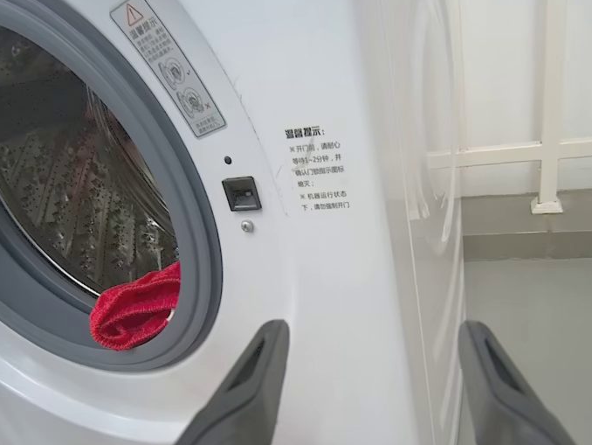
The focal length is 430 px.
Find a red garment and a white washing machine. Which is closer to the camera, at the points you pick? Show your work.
Red garment: pixel (134, 306), depth: about 38.1 cm
White washing machine: pixel (56, 175), depth: about 54.4 cm
Comparison: 38.1 < 54.4
Closer: red garment
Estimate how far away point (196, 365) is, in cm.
37.3
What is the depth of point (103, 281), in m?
0.512
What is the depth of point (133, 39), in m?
0.237
